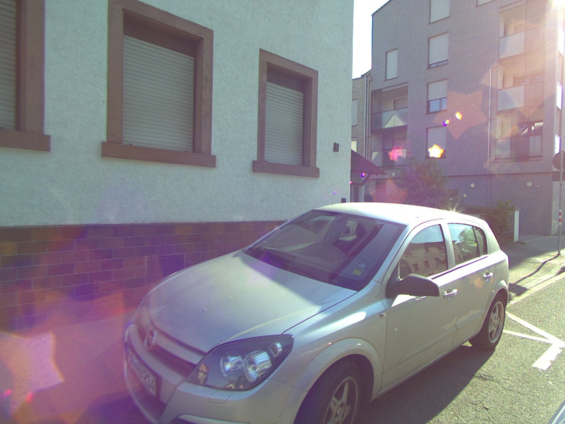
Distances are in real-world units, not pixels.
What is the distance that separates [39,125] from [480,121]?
73.9 feet

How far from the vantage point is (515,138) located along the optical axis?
1925 centimetres

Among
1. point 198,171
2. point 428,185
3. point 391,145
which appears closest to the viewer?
point 198,171

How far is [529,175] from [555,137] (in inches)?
86.5

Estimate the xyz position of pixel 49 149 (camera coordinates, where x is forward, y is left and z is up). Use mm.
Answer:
(3883, 2439, 635)

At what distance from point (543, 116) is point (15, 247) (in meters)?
24.8

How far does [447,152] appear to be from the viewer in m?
22.2

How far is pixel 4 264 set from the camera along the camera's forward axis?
358 cm

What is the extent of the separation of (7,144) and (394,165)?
24081 millimetres

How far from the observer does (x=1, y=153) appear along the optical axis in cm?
364

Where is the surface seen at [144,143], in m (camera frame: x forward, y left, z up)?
(4.65, 1.75, 0.84)

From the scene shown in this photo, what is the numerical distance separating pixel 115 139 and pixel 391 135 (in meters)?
25.9

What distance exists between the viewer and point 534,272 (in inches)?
319

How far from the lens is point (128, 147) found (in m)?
4.32

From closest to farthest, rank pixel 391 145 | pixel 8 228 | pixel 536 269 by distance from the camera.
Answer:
1. pixel 8 228
2. pixel 536 269
3. pixel 391 145

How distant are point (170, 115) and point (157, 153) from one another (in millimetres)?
626

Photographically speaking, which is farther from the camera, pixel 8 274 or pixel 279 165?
pixel 279 165

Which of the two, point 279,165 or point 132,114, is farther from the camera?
point 279,165

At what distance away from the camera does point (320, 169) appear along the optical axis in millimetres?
6453

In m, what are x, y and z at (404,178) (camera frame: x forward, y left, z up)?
(15.83, -5.51, 1.45)

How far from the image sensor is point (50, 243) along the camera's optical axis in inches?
151

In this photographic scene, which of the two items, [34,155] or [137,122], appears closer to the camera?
[34,155]

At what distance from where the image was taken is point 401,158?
973 inches
